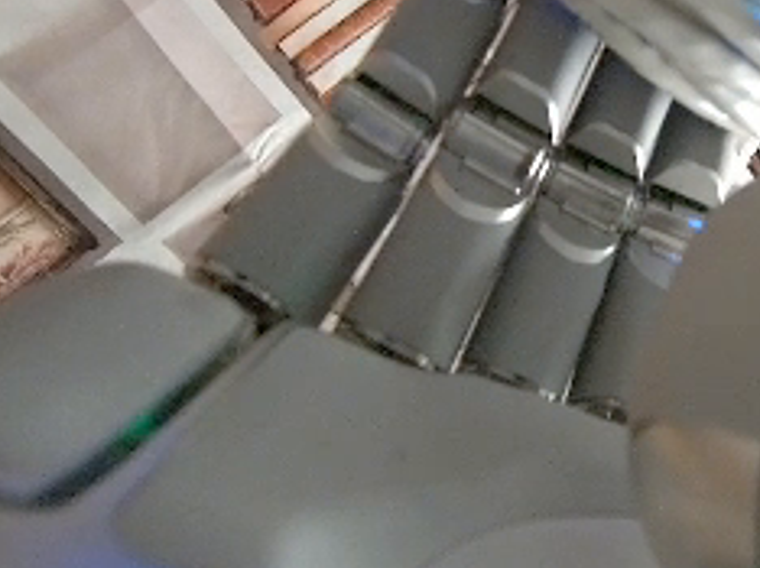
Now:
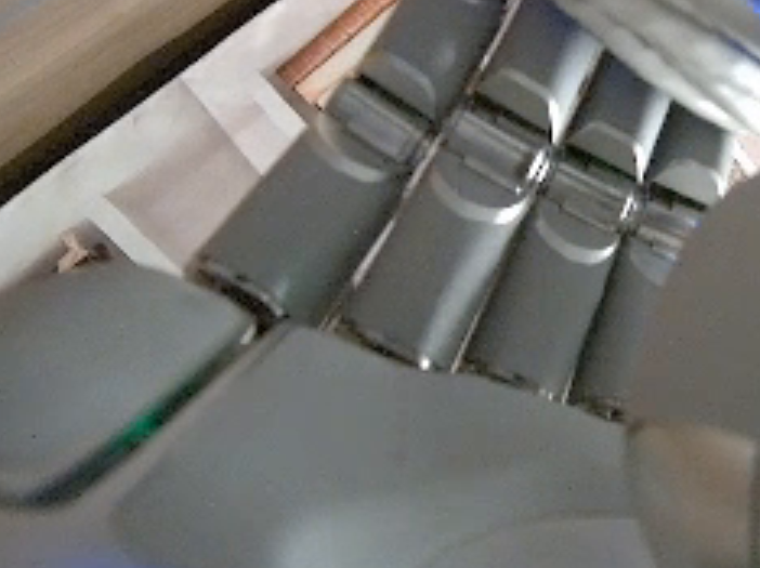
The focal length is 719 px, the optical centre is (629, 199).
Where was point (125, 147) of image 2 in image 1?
[7, 10]
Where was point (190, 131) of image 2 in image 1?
[85, 0]
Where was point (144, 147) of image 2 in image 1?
[30, 13]
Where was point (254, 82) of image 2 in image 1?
out of view
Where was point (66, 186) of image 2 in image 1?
out of view
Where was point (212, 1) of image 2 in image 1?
out of view
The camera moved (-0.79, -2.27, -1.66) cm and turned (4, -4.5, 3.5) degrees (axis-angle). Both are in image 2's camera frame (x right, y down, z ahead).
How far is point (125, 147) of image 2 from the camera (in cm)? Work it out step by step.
Same point in image 1: (7, 10)
Lens distortion: small, but non-square pixels can throw off triangulation
Depth ≈ 56.2 cm
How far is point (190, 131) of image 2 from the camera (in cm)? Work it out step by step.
Same point in image 1: (85, 0)
Lens distortion: small, but non-square pixels can throw off triangulation
Depth ≈ 58.2 cm
